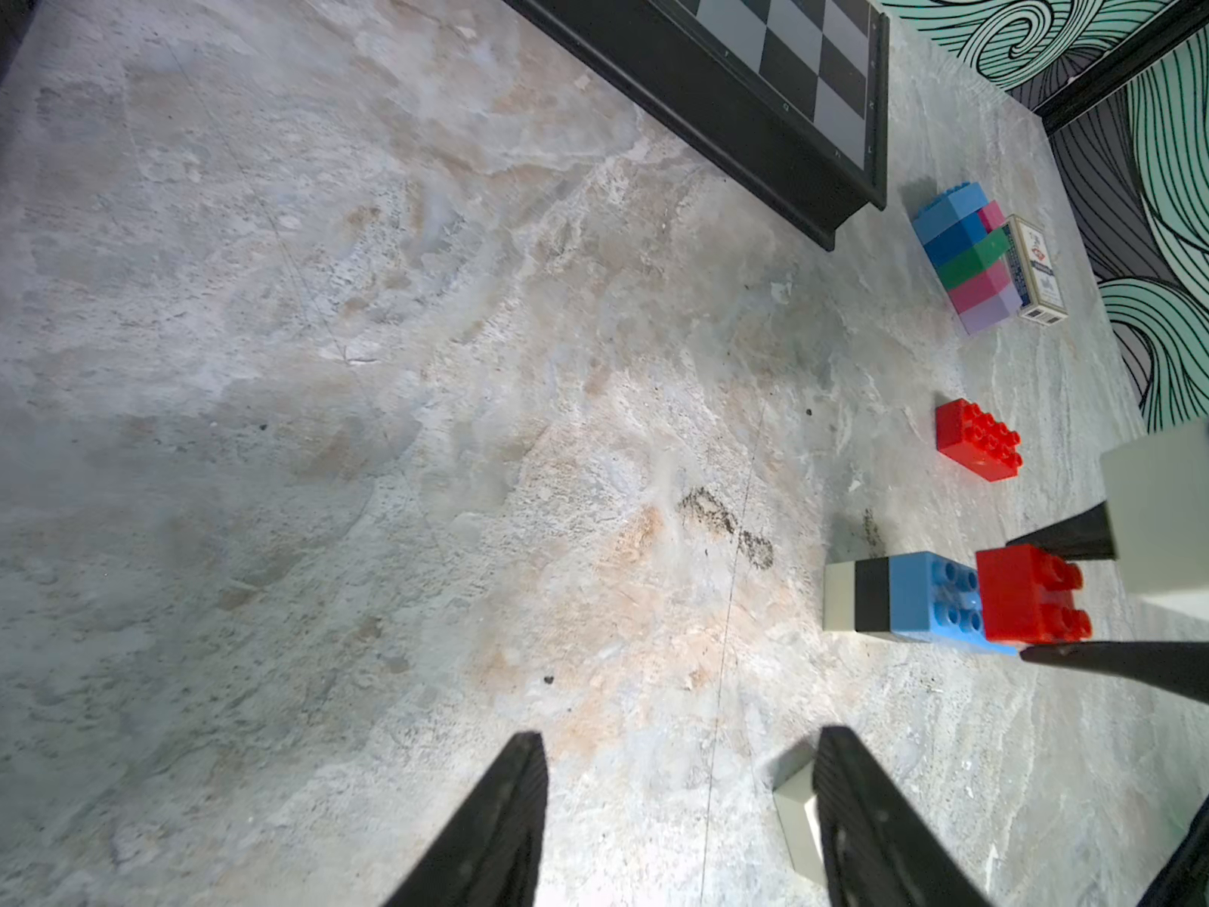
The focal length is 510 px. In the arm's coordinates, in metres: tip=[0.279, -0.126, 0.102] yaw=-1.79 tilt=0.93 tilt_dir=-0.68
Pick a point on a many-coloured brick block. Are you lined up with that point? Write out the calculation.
Many-coloured brick block: at (1028, 580)
Where the gripper would land if lowered vertically: (536, 705)
Error right in the image ≈ 0.169 m
Error up in the image ≈ 0.040 m
Image right, in the arm's axes = (cos(yaw), sin(yaw)) = (cos(-1.79), sin(-1.79)) = (-0.217, -0.976)
Image up, in the arm's axes = (-sin(yaw), cos(yaw)) = (0.976, -0.217)
Move = error right × image right + error up × image up = 0.169 × (-0.217, -0.976) + 0.040 × (0.976, -0.217) = (0.002, -0.174) m
New position = tip + move = (0.279, -0.126) + (0.002, -0.174) = (0.281, -0.300) m
Distance to move = √(0.002² + (-0.174)²) = 0.174 m
Lined up (within 0.02 m)? 0.174 ≥ 0.02, so no
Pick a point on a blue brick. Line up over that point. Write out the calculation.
Blue brick: at (963, 199)
Where the gripper would land if lowered vertically: (536, 705)
Error right in the image ≈ 0.292 m
Error up in the image ≈ 0.321 m
Image right, in the arm's axes = (cos(yaw), sin(yaw)) = (cos(-1.79), sin(-1.79)) = (-0.217, -0.976)
Image up, in the arm's axes = (-sin(yaw), cos(yaw)) = (0.976, -0.217)
Move = error right × image right + error up × image up = 0.292 × (-0.217, -0.976) + 0.321 × (0.976, -0.217) = (0.250, -0.355) m
New position = tip + move = (0.279, -0.126) + (0.250, -0.355) = (0.529, -0.481) m
Distance to move = √(0.250² + (-0.355)²) = 0.434 m
Lined up before moving (within 0.02 m)? 0.434 ≥ 0.02, so no
